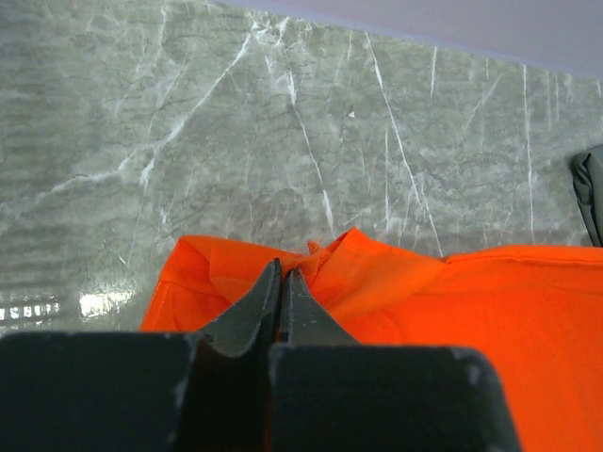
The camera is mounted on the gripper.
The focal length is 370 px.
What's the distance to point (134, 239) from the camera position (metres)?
The camera is 0.248 metres from point (134, 239).
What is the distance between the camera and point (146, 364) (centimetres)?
Looks like 3.2 centimetres.
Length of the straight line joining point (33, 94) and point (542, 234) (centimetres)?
49.2 centimetres or so.
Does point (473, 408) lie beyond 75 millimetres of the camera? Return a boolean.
false
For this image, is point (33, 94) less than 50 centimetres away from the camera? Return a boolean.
true
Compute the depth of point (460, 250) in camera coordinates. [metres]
About 0.360 metres from the camera.
